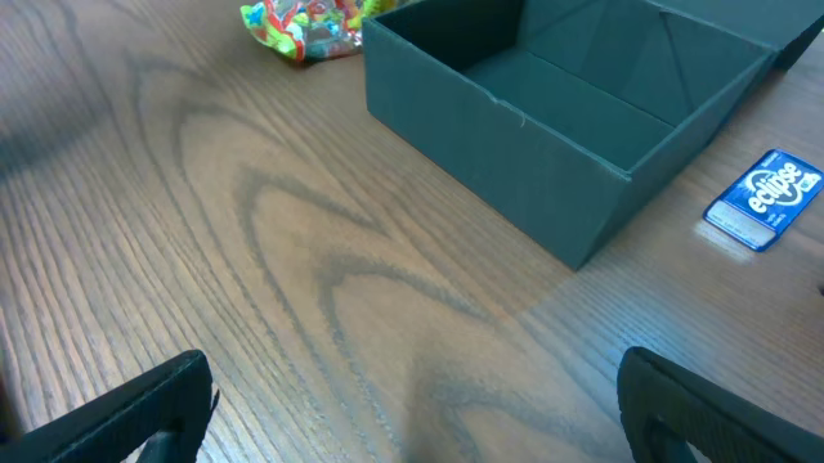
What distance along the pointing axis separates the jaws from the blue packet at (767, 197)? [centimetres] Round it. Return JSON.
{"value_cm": 18}
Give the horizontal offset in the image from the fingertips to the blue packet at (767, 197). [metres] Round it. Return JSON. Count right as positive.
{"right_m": 0.23}
